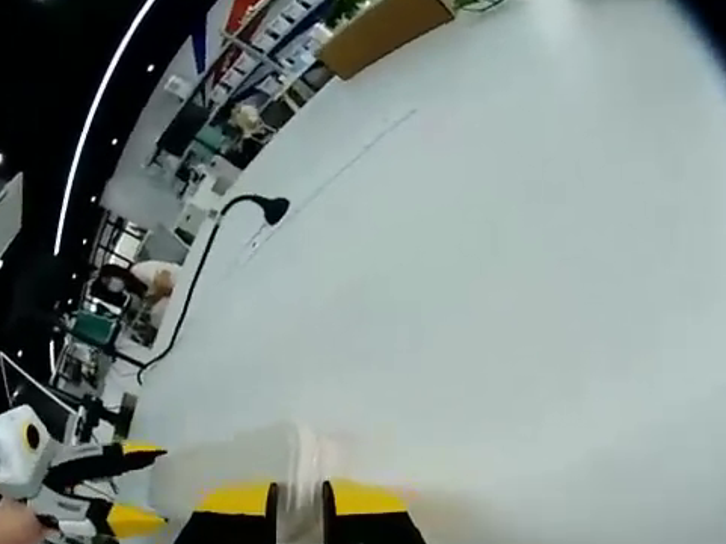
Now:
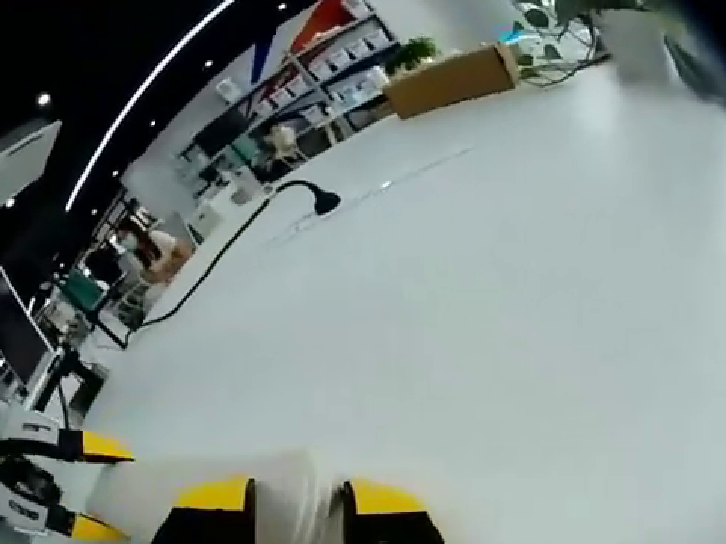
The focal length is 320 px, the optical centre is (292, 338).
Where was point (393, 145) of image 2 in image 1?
[339, 116]
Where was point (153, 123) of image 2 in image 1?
[114, 141]
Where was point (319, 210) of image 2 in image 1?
[270, 221]
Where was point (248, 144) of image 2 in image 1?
[212, 133]
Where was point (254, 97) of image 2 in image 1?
[205, 86]
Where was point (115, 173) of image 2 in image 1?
[93, 198]
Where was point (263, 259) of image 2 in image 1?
[234, 283]
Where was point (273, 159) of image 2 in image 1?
[243, 139]
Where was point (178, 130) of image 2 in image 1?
[141, 139]
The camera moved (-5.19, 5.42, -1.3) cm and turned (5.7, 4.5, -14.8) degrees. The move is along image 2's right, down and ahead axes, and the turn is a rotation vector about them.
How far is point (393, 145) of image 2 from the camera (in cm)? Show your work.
Same point in image 1: (339, 116)
Lens distortion: too large to triangulate
Depth ≈ 45.1 cm
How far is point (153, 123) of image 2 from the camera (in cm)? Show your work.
Same point in image 1: (114, 141)
Lens distortion: too large to triangulate
Depth ≈ 447.3 cm
